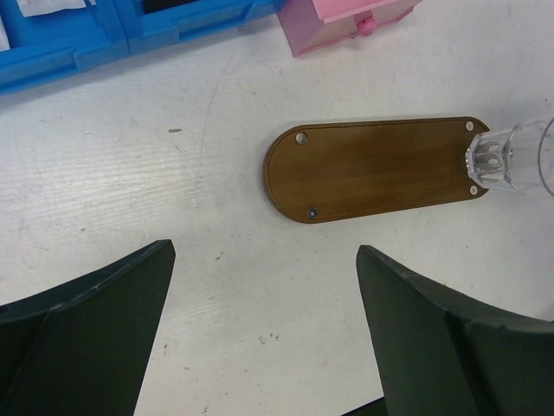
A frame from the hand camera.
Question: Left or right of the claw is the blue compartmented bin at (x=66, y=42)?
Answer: For the blue compartmented bin at (x=66, y=42), it's left.

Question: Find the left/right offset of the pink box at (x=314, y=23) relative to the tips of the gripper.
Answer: Approximately 0.037 meters to the right.

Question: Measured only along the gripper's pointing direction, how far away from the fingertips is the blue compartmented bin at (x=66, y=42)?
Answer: That'd be 0.171 meters.

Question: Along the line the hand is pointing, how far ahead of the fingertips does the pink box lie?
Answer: Looks like 0.246 meters.

